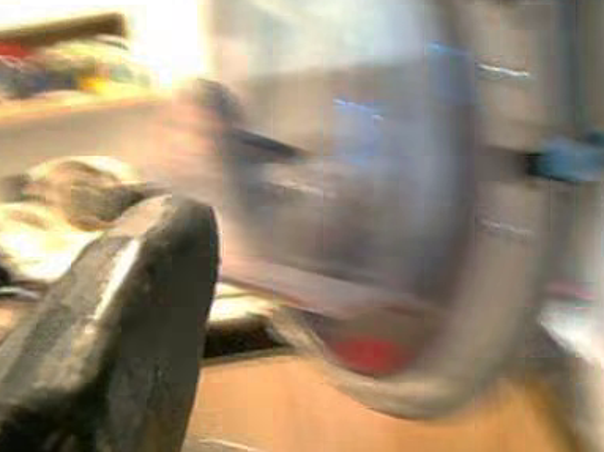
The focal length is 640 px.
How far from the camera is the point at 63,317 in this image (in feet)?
0.22

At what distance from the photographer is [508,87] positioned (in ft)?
0.90

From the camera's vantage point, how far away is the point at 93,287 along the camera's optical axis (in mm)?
70

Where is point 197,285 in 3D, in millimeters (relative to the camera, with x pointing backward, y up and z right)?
(-88, -8, -14)

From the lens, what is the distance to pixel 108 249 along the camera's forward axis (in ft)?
0.25

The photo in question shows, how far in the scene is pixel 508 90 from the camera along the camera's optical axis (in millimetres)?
274

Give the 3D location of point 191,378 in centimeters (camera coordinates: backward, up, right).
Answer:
(-8.6, -2.0, -1.4)

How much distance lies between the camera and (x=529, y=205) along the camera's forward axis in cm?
28.2

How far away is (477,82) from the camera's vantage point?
0.935 ft

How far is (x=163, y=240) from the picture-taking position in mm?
78

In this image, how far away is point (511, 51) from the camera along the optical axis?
0.882 ft

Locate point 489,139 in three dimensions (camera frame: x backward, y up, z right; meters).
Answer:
(-0.289, 0.040, 0.087)
